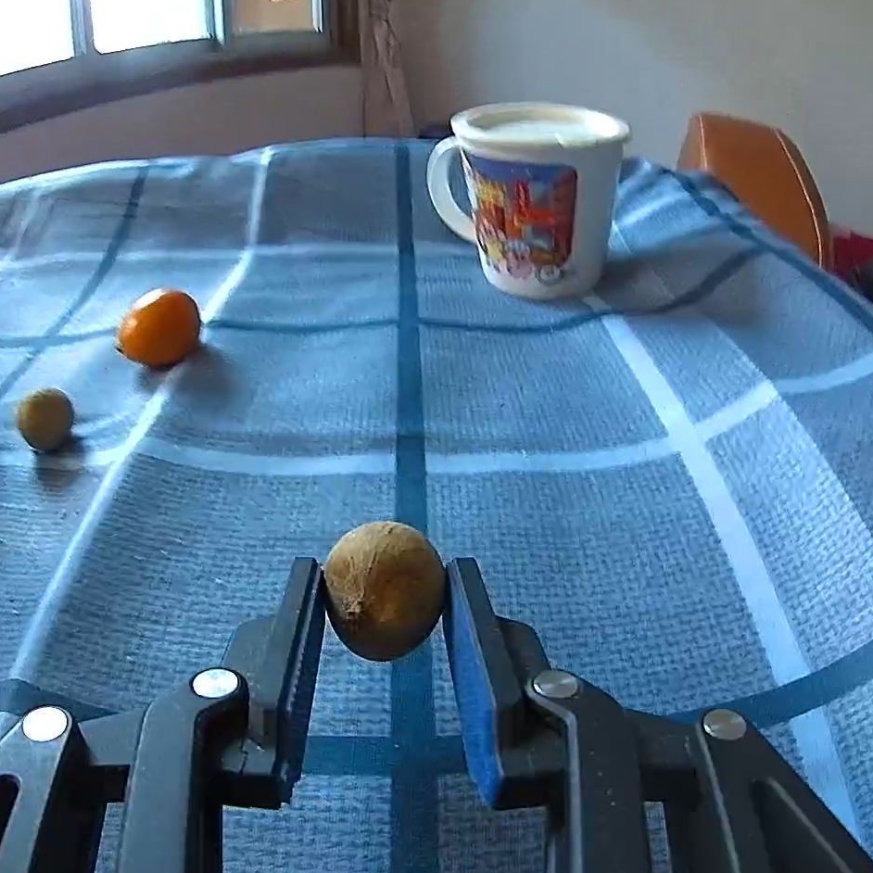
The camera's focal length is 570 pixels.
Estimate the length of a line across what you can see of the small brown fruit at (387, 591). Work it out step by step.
Actual size ≈ 2.8 cm
Edges: (376, 522), (398, 658)
Apparent size = sqrt((398 - 376)^2 + (658 - 522)^2) = 138 px
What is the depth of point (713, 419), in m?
0.184
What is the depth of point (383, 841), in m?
0.099
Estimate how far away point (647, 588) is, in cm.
14.9
